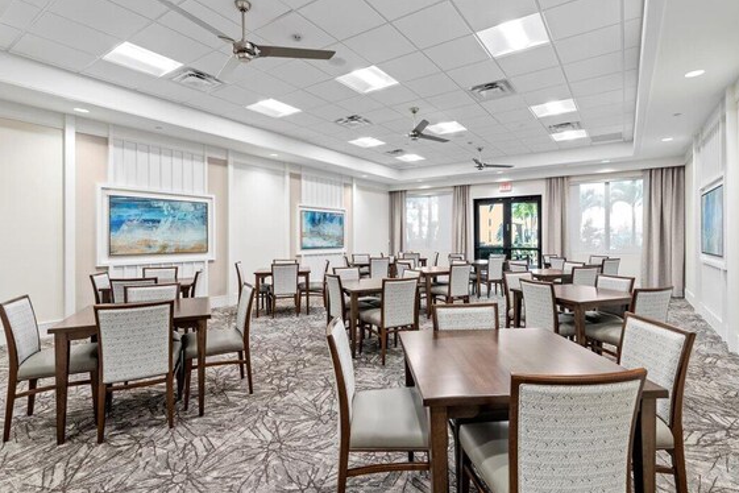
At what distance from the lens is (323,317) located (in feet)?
20.6

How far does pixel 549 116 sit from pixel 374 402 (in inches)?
229

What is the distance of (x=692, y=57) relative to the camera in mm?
3386

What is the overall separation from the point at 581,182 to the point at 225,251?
26.9ft

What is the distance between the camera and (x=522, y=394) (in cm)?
108

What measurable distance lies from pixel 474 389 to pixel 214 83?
5039 mm

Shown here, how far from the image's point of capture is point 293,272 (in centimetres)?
623

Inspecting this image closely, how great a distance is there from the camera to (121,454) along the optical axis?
95.8 inches

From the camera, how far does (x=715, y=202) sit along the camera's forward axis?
483cm

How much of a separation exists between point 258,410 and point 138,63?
416 centimetres

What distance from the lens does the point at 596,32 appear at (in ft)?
11.6

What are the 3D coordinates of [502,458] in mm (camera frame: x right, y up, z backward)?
(484, -763, -1404)

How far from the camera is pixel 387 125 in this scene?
673cm

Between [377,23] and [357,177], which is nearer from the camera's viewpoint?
[377,23]

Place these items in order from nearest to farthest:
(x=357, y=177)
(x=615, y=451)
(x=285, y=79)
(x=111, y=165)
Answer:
(x=615, y=451)
(x=285, y=79)
(x=111, y=165)
(x=357, y=177)

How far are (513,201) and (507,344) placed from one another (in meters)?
8.95

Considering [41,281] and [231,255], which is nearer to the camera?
[41,281]

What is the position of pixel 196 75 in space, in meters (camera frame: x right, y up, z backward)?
(-2.09, 2.08, -4.79)

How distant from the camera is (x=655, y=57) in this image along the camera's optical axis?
3.40 m

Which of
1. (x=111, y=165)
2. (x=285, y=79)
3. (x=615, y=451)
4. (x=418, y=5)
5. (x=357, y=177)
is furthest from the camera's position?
(x=357, y=177)

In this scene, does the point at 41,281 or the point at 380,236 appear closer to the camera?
the point at 41,281

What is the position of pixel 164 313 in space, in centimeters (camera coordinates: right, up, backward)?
(-131, -42, -257)

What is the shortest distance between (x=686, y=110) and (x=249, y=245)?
7498 mm
